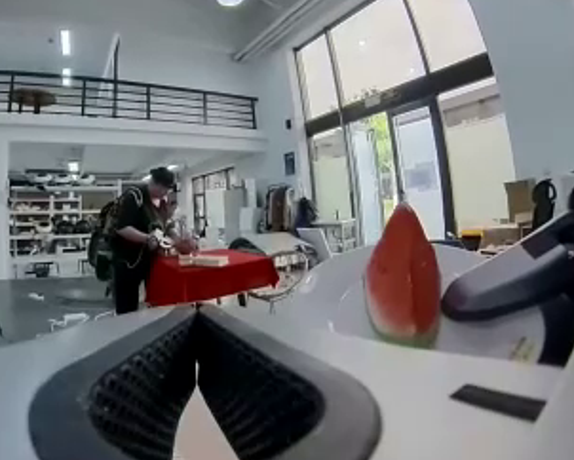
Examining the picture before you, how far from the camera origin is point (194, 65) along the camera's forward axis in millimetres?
5144

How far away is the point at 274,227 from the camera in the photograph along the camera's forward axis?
5522 mm

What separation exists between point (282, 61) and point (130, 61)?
315.9cm

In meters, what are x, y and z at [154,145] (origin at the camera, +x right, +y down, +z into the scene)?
(-2.284, -1.459, 4.527)

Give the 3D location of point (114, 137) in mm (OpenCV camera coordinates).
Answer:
(-2834, -1491, 4033)

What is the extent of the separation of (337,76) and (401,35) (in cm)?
136.7

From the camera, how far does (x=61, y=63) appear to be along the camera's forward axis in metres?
4.267

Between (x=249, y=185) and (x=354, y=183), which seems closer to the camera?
(x=354, y=183)

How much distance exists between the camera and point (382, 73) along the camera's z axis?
4.301 metres

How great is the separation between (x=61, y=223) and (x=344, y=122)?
5200mm

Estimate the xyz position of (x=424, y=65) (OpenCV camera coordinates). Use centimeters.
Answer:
(213.5, -221.1, 379.7)

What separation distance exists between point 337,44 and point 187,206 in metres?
5.050

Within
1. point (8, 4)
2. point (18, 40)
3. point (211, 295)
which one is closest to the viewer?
point (211, 295)

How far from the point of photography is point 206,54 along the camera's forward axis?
208.18 inches

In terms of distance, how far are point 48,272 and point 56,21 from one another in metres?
4.736

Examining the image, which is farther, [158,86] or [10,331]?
[158,86]

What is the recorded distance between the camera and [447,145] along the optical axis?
3918 millimetres

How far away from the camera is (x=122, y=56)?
4246 millimetres

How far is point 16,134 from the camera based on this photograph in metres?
2.938

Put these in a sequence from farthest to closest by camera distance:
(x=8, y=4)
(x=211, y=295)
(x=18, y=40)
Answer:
(x=18, y=40) → (x=8, y=4) → (x=211, y=295)

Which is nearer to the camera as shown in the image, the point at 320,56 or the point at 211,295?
the point at 211,295

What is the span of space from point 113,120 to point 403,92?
472.8cm

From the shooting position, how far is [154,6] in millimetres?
4236
